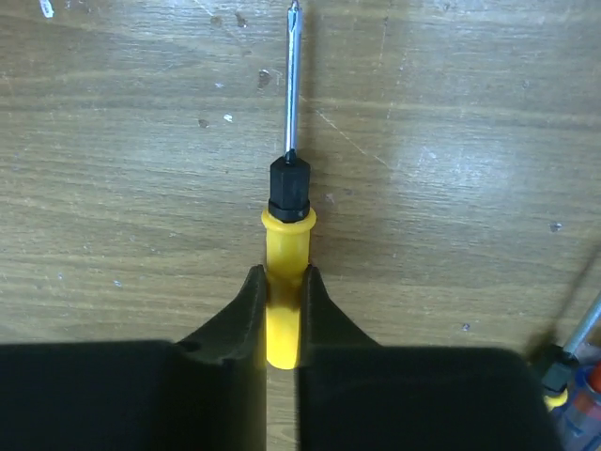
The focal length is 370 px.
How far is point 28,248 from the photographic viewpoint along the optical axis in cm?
17.2

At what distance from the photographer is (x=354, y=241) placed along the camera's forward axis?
0.475 feet

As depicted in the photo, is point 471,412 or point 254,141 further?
point 254,141

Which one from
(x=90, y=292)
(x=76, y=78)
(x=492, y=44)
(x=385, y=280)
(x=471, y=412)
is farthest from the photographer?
(x=90, y=292)

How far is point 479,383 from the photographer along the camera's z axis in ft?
0.103

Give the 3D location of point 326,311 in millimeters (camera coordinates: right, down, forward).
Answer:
(6, 22, 98)

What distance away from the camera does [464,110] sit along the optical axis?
0.114 m

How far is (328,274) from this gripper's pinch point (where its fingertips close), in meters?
0.018

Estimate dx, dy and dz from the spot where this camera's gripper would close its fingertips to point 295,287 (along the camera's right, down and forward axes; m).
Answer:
(0.003, 0.003, -0.012)

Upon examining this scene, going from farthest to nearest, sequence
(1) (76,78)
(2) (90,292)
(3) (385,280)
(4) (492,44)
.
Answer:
(2) (90,292) > (3) (385,280) > (1) (76,78) > (4) (492,44)

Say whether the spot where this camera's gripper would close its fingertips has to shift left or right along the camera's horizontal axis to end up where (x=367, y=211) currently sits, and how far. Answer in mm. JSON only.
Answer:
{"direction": "right", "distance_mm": 30}

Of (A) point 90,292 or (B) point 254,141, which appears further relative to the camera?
(A) point 90,292

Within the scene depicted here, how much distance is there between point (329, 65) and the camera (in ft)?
0.370

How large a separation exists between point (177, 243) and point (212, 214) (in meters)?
0.023

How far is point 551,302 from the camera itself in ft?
0.480

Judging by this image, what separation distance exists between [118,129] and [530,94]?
137mm

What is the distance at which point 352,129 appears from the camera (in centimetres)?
12.2

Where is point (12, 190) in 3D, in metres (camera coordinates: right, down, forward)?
(-0.124, -0.016, 0.155)

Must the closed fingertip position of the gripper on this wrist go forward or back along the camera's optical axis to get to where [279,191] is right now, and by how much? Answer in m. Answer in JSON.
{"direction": "back", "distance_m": 0.027}

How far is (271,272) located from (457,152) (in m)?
0.076

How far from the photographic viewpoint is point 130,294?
17.8cm

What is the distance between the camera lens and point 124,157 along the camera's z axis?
0.139 meters

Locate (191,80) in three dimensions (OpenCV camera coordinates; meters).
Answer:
(-0.037, -0.048, 0.121)

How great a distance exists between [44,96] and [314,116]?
0.098 meters

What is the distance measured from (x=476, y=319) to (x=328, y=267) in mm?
68
